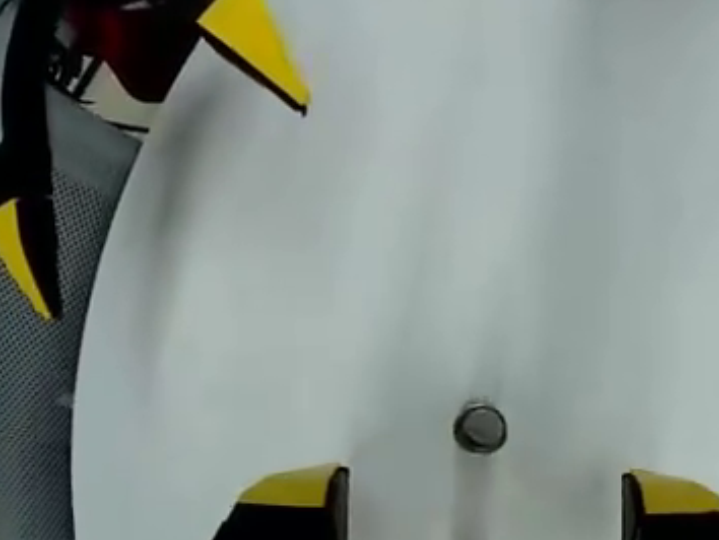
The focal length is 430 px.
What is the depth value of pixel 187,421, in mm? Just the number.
196

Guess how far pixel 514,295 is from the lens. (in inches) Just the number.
6.8

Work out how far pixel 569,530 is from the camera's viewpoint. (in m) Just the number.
0.138

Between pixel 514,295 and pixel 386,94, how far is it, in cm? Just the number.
13.0

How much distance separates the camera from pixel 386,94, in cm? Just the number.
22.3

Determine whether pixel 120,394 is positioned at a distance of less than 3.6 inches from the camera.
no

